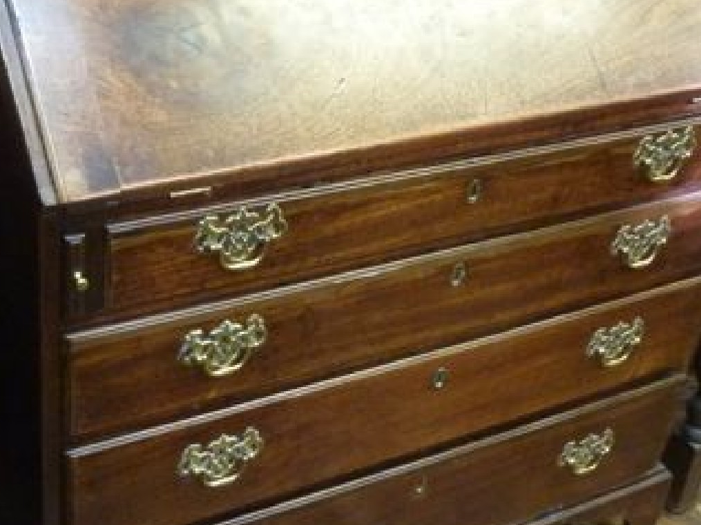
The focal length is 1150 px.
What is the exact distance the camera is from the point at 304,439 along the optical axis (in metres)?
1.37

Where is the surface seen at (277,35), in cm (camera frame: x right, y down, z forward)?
(-7, -23, 117)

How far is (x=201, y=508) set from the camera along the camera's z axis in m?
1.33

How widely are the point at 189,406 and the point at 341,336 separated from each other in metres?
0.19

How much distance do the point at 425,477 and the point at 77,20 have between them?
786 mm

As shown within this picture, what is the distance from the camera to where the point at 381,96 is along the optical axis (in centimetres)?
121

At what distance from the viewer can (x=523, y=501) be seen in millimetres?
1703

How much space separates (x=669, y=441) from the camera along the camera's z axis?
200 cm

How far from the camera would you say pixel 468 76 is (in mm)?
1270

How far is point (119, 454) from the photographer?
1217 mm

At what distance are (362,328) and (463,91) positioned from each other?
0.96 feet

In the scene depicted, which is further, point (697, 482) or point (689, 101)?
point (697, 482)

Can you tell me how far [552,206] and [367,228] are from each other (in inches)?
10.6

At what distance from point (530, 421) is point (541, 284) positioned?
0.80 ft

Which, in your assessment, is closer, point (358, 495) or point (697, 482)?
point (358, 495)

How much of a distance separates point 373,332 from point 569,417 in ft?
1.43

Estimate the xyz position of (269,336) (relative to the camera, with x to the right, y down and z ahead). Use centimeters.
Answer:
(-9, 8, 125)

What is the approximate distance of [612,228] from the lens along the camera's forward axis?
1485 millimetres

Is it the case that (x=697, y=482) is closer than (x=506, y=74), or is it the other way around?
(x=506, y=74)

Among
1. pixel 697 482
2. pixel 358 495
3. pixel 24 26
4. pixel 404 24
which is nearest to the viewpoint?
pixel 24 26

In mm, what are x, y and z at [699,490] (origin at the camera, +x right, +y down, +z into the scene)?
(595, 389, 2066)

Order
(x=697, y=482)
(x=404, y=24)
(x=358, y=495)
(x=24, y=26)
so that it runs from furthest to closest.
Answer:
(x=697, y=482), (x=358, y=495), (x=404, y=24), (x=24, y=26)

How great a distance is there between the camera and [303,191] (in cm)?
117
